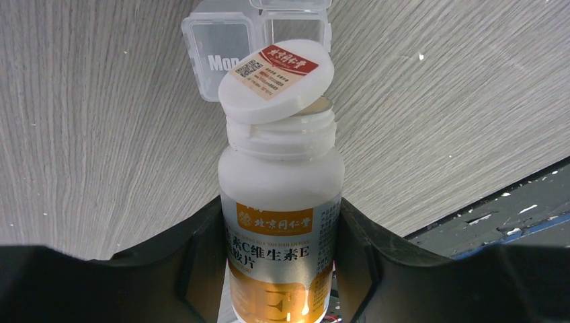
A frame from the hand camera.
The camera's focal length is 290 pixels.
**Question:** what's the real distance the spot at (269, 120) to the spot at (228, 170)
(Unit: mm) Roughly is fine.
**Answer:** 25

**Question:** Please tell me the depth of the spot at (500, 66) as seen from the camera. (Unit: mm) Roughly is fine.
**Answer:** 140

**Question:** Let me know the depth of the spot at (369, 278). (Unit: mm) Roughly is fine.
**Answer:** 76

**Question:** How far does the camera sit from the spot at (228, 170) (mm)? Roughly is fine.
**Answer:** 100

